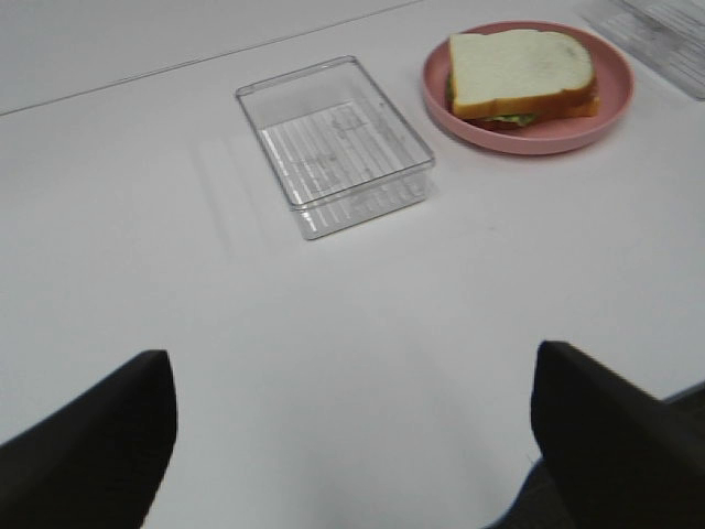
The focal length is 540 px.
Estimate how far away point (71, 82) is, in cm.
67.9
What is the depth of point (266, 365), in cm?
40.2
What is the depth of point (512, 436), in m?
0.355
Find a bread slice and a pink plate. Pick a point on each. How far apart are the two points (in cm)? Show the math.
Bread slice: at (514, 71), depth ≈ 53.6 cm
Pink plate: at (559, 135), depth ≈ 53.4 cm
Offset across the image ≈ 7.6 cm
Depth offset = 53.6 - 53.4 = 0.2 cm
Distance = sqrt(offset across the image^2 + depth offset^2) = sqrt(7.6^2 + 0.2^2) = 7.6 cm
